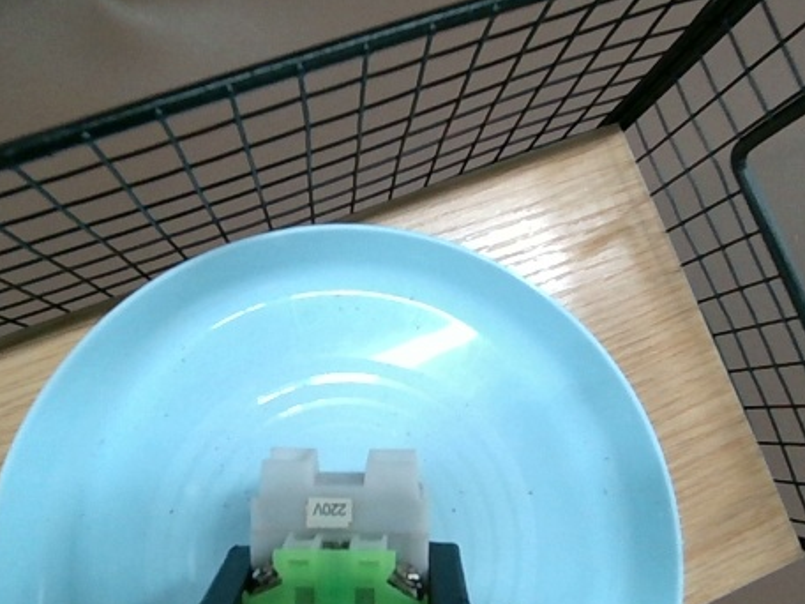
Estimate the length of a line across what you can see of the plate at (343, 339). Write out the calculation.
True size ≈ 17.7 cm
Edge pixels: (12, 446), (657, 444)
Apparent size = √((657 − 12)² + (446 − 444)²) = 645 px
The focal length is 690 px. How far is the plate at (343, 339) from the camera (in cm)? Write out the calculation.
Distance = focal length × true size / apparent size = 690 × 17.7 / 645 = 18.9 cm
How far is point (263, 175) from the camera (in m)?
0.375
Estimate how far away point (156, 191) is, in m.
0.370
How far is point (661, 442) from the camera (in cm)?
21.9
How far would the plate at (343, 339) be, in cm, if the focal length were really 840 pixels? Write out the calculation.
Distance = focal length × true size / apparent size = 840 × 17.7 / 645 = 23.1 cm
